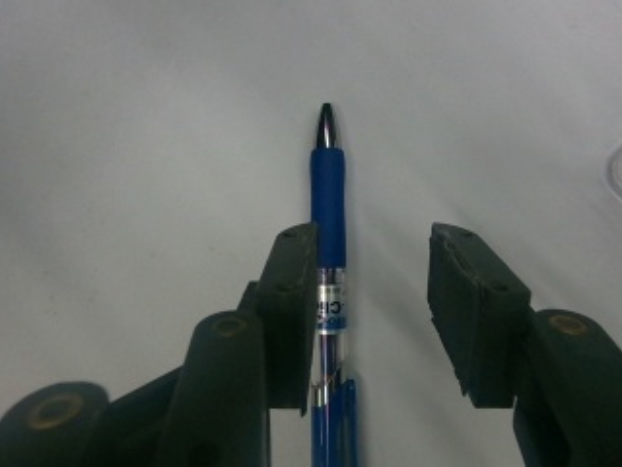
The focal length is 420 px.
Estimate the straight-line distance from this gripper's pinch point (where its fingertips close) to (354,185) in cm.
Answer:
3.9

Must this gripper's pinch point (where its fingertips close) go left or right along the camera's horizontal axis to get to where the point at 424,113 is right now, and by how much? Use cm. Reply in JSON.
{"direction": "right", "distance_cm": 2.3}

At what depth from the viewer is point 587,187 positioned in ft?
0.421

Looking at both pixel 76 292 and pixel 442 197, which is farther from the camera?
pixel 76 292

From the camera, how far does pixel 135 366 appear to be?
0.153 m

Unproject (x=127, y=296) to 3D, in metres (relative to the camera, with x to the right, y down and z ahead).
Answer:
(-0.066, 0.023, 0.156)

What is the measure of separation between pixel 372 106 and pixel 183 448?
0.123 meters

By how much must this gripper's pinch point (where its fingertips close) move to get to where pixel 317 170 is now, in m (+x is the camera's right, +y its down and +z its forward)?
(-0.014, -0.027, 0.025)

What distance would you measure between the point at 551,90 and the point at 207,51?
0.397ft

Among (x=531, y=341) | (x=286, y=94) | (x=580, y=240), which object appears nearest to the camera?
(x=531, y=341)

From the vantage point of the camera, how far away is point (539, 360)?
0.062 metres

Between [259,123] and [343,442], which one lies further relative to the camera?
[259,123]

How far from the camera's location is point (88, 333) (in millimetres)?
158

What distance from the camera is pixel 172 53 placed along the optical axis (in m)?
0.161

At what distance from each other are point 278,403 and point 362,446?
75 millimetres

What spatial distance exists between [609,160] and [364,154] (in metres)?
0.078

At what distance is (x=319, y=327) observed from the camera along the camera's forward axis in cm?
13.1

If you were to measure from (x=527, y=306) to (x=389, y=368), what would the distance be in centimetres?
7.4

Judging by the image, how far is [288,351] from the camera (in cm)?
7.4

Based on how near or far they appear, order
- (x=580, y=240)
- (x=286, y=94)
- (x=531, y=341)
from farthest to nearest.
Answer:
(x=286, y=94) → (x=580, y=240) → (x=531, y=341)

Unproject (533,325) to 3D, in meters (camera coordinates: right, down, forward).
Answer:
(0.037, 0.015, 0.067)

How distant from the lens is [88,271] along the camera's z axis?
16.0cm

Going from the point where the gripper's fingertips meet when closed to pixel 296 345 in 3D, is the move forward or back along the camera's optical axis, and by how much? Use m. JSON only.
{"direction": "back", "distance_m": 0.038}

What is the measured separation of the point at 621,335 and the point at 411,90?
0.103 m

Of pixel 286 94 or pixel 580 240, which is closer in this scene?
pixel 580 240

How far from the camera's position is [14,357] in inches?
6.40

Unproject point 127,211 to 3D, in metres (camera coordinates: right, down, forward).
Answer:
(-0.067, -0.008, 0.158)
